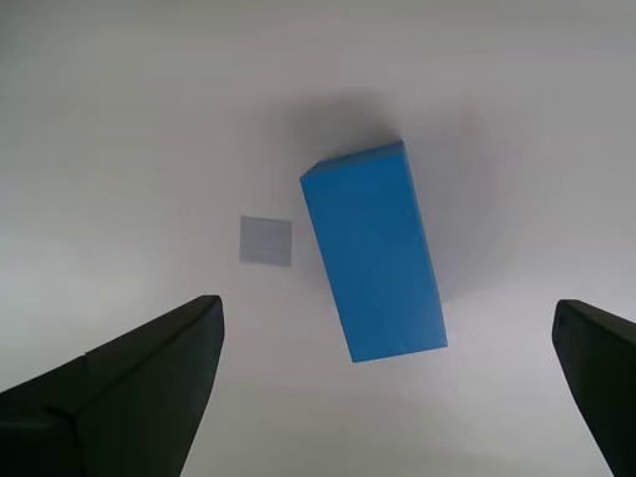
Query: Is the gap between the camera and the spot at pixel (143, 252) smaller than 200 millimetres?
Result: No.
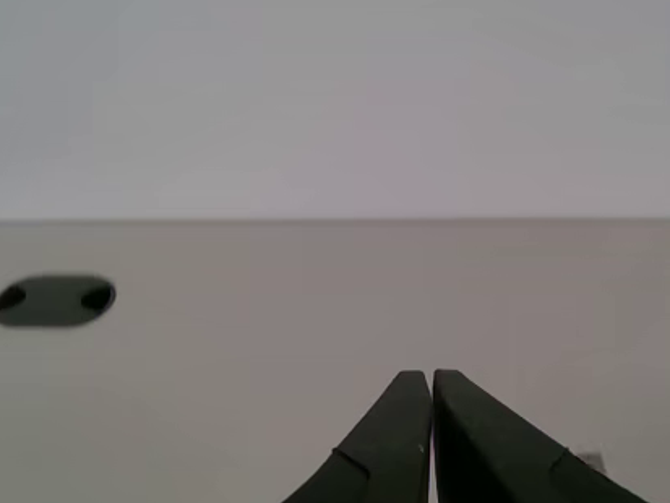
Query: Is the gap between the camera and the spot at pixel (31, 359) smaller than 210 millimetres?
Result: No.
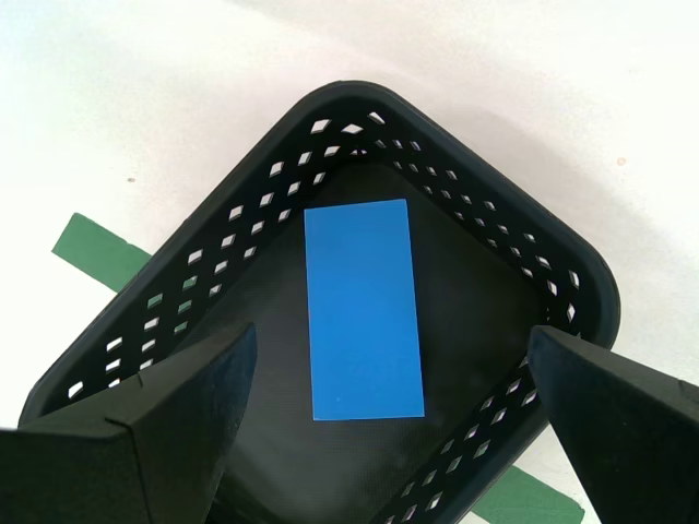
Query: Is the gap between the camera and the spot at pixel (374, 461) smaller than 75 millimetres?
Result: No.
